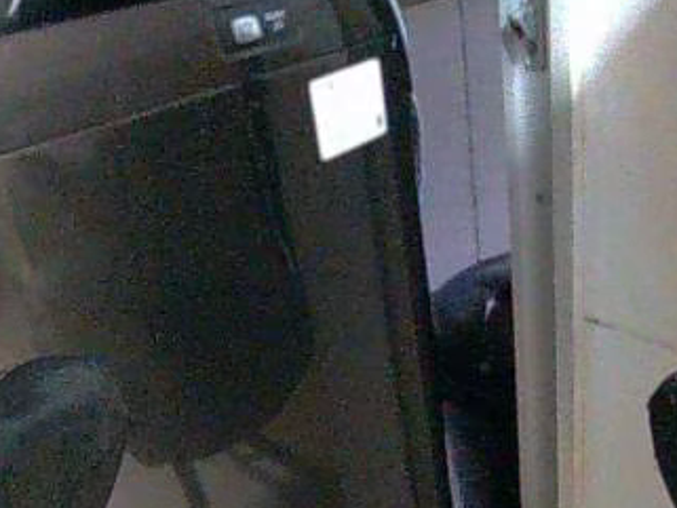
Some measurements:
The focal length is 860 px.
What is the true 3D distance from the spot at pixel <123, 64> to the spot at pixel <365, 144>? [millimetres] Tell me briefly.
Around 163 mm, point to point.
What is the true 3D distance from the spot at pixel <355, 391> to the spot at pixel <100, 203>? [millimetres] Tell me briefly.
Around 224 mm, point to point.
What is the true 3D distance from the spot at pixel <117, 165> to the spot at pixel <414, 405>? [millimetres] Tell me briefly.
Around 289 mm, point to point.
